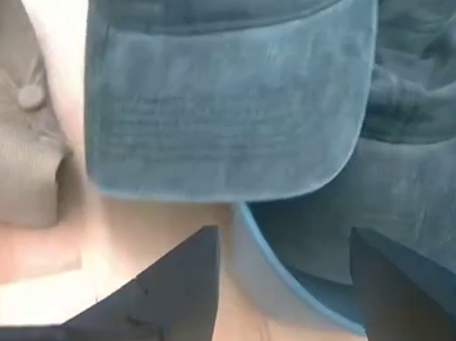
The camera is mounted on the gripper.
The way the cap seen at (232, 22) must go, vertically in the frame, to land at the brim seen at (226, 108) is down.
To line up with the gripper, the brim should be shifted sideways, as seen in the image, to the right.
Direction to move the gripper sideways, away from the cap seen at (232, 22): right.
